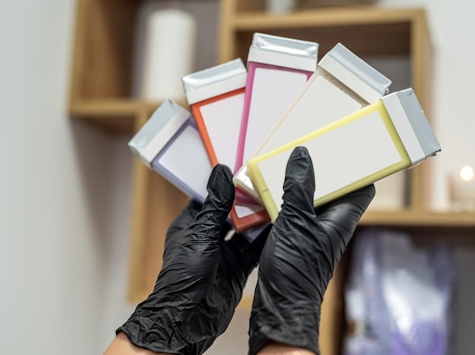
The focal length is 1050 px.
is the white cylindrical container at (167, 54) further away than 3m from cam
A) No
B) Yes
A) No
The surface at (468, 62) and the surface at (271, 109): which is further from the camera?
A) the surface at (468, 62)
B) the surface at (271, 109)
A) the surface at (468, 62)
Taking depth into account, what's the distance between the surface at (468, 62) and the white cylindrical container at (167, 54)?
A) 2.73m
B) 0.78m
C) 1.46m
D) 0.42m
D) 0.42m
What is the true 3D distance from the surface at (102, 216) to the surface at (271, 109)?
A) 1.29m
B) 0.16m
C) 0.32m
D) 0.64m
D) 0.64m
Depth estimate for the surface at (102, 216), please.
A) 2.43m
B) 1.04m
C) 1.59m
C) 1.59m
